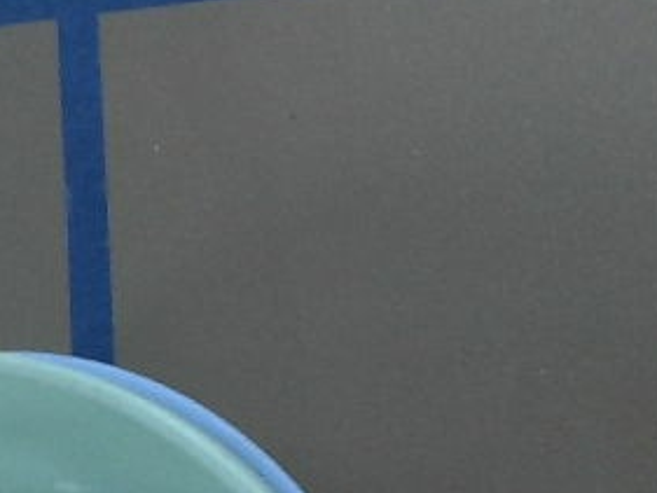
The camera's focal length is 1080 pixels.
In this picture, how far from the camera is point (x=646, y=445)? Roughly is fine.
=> Approx. 22 centimetres.
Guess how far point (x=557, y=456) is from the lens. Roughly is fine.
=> Approx. 22 centimetres.
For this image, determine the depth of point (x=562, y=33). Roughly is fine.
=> Approx. 23 centimetres.
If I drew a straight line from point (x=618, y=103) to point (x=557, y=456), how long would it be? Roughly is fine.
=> Approx. 8 centimetres.
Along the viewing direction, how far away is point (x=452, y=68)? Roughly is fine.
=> Approx. 24 centimetres.
